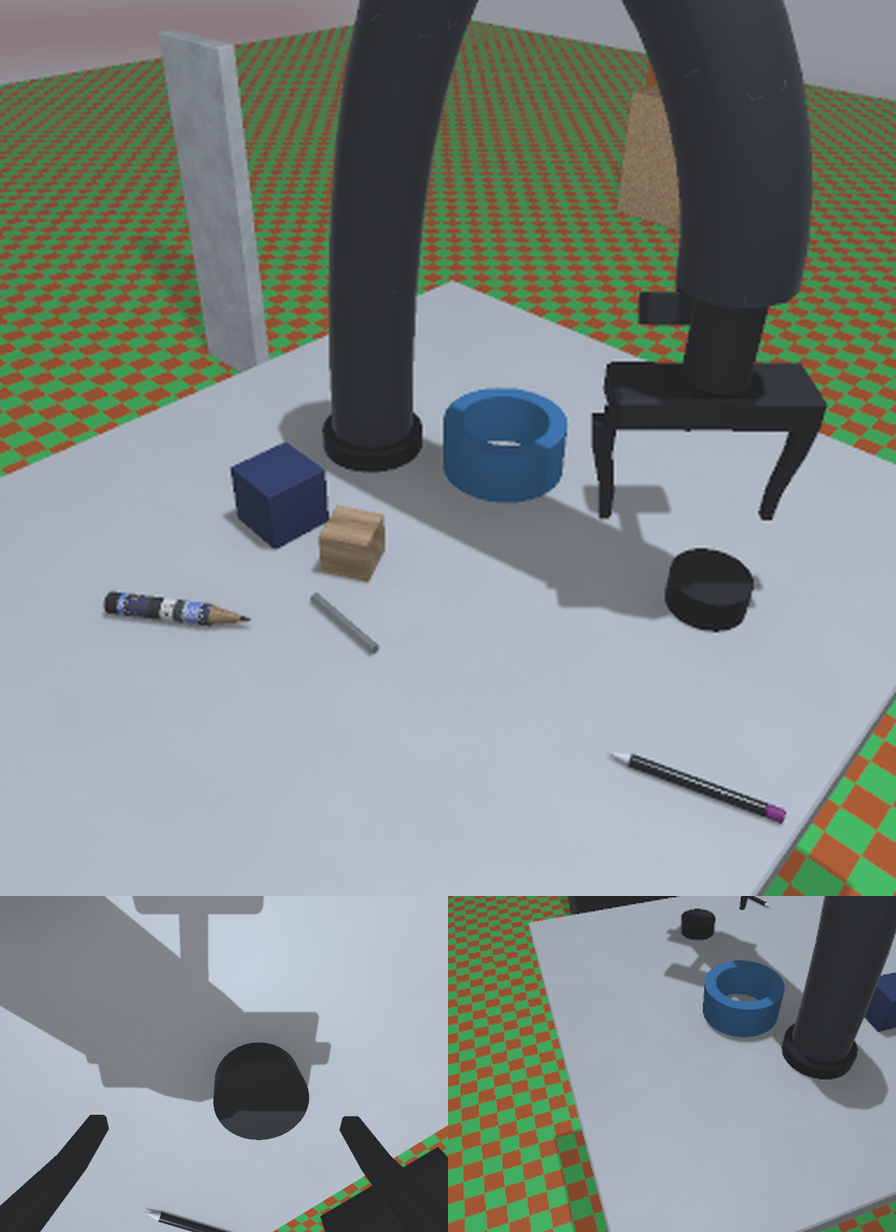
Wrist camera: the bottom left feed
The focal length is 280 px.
Which object has the greater depth, the cap located at <259, 1092> or the spot at <96, 1098>? Use a full sentence.
Seen from the camera, of the cap located at <259, 1092> and the spot at <96, 1098> the further one is the spot at <96, 1098>.
the camera and the pen located at <181, 1222> more than 50 cm apart? Yes or no?
no
What's the camera's distance to the spot at <48, 983>? Use a full sentence.
The distance from the camera to the spot at <48, 983> is 17 cm.
closest to cam between the spot at <11, 1022> and the spot at <18, 907>? Use a full sentence.
Of the spot at <11, 1022> and the spot at <18, 907>, the camera is closer to the spot at <18, 907>.
what depth is the spot at <265, 1121> at
Use a full sentence.
The depth of the spot at <265, 1121> is 18 cm.
Next: the spot at <146, 1148> or the spot at <242, 1018>, which is closer to the camera? Use a full sentence.
In this photo, of the spot at <146, 1148> and the spot at <242, 1018>, the one closer to the camera is the spot at <242, 1018>.
